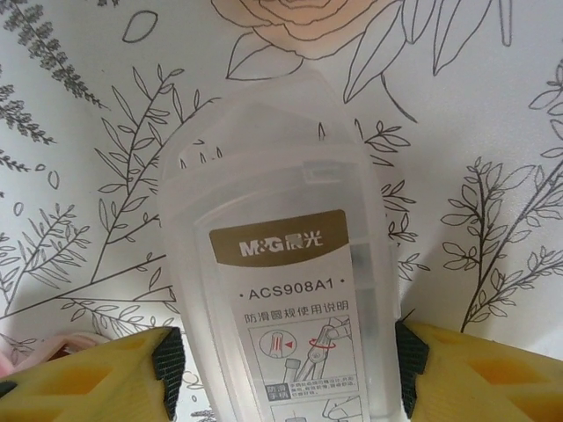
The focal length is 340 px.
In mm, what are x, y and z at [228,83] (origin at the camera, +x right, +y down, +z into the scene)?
(-12, -27, 72)

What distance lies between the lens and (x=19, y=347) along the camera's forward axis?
0.119 meters

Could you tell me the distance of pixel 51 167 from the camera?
0.287 ft

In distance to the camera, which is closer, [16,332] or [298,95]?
[298,95]

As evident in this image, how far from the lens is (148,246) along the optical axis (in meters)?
0.093

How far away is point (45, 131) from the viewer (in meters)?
0.084

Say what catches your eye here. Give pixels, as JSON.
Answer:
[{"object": "clear plastic compass case", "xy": [277, 255]}]

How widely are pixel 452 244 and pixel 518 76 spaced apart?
37mm

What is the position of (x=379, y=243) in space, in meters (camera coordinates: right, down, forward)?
(0.021, 0.007, 0.075)

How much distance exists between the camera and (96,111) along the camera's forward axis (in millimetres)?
79

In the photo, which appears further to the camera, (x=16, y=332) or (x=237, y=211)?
(x=16, y=332)

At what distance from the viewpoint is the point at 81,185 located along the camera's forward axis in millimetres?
88

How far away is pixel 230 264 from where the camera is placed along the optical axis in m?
0.072

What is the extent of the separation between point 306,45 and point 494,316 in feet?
0.254

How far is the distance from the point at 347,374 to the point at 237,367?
0.085 feet

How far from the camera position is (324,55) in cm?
6.7

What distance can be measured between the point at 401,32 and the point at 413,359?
72 mm
